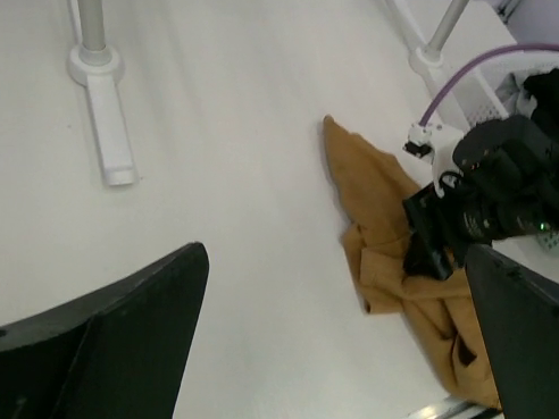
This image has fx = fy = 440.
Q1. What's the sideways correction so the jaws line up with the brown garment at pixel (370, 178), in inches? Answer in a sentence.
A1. Measured sideways from the fingers, the position of the brown garment is 1.3 inches to the right.

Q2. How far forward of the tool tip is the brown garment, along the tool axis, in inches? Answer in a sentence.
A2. For the fingertips to be even with the brown garment, the arm must advance 12.5 inches.

